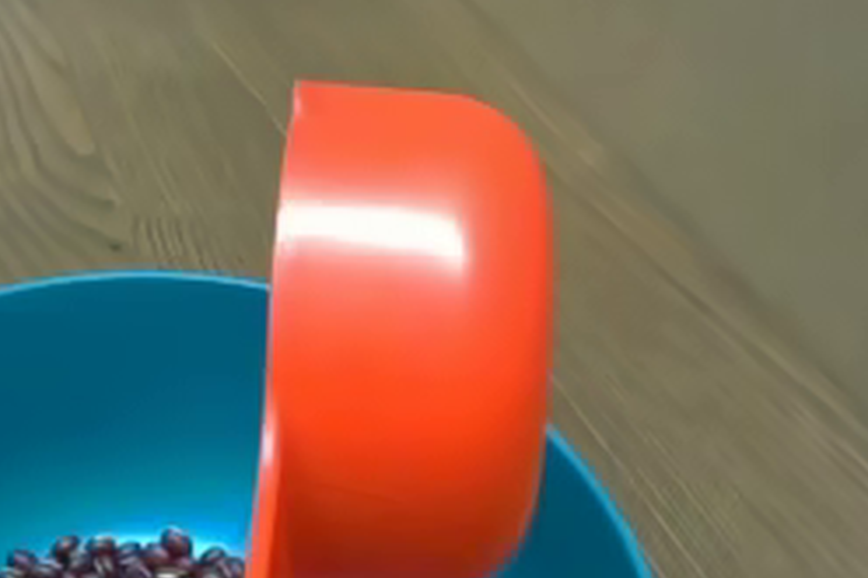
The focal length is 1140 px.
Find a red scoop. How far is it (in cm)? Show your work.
Pixel: (407, 334)
Opposite edges: (263, 426), (539, 453)
Apparent size = √((539 − 263)² + (453 − 426)²) = 277 px
Actual size ≈ 2.9 cm
Depth = focal length × actual size ÷ apparent size = 1140 × 2.9 ÷ 277 = 11.9 cm
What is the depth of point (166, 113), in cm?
52.1
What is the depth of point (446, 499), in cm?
11.9
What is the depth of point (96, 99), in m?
0.520
